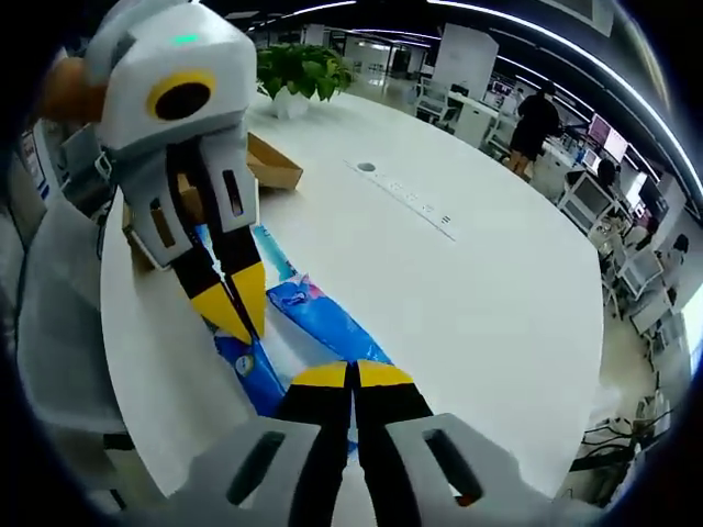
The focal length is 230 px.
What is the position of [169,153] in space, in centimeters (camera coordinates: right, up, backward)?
(-9.8, 5.7, -8.5)

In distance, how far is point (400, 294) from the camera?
0.956 ft

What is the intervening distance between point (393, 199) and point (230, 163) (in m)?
0.354

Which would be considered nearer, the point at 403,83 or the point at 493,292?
the point at 493,292

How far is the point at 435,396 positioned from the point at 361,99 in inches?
50.59

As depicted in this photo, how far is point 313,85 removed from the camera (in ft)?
1.891

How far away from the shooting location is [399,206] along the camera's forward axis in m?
0.411

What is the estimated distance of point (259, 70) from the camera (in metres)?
0.514

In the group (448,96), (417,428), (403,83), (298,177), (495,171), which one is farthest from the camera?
(403,83)

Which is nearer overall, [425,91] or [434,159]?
[434,159]

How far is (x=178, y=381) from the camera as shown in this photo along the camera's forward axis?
177 mm

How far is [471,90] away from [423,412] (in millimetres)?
5799

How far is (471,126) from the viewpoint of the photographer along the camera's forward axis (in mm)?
2279

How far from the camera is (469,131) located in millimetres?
2334

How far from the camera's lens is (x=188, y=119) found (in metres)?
0.065

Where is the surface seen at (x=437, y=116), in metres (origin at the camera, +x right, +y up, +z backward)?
(1.178, 1.971, -2.597)

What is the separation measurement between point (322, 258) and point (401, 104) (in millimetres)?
4855

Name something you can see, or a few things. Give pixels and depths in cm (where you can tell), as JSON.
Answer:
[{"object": "grey cable strip", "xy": [409, 204]}, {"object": "person", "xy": [529, 130], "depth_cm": 157.5}, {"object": "open brown cardboard shoe box", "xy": [268, 168], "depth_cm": 31.5}, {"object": "potted green plant", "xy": [298, 75], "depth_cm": 53.3}]
